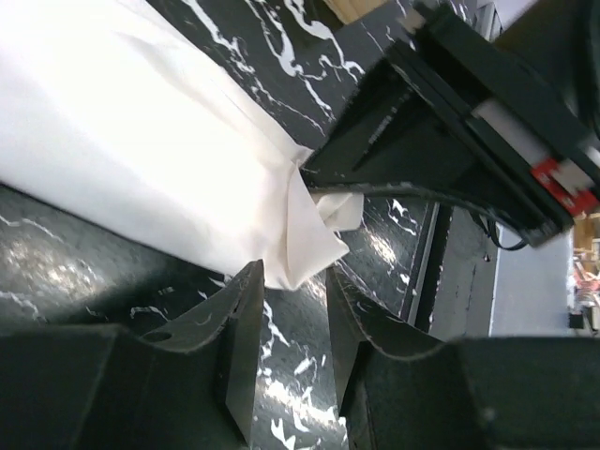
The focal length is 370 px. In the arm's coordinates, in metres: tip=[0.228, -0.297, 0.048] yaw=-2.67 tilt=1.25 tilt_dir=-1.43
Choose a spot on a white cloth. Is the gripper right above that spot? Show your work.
White cloth: pixel (127, 130)
Spot straight below the gripper: (243, 281)
Error right in the image ≈ -0.063 m
Error up in the image ≈ 0.050 m
Image right, in the arm's axes = (cos(yaw), sin(yaw)) = (cos(-2.67), sin(-2.67)) = (-0.891, -0.454)
Image up, in the arm's axes = (-sin(yaw), cos(yaw)) = (0.454, -0.891)
Move = error right × image right + error up × image up = -0.063 × (-0.891, -0.454) + 0.050 × (0.454, -0.891) = (0.079, -0.016) m
New position = tip + move = (0.228, -0.297) + (0.079, -0.016) = (0.307, -0.313) m
Length of the move = √(0.079² + (-0.016)²) = 0.081 m
Lined up (within 0.02 m)? 0.081 ≥ 0.02, so no
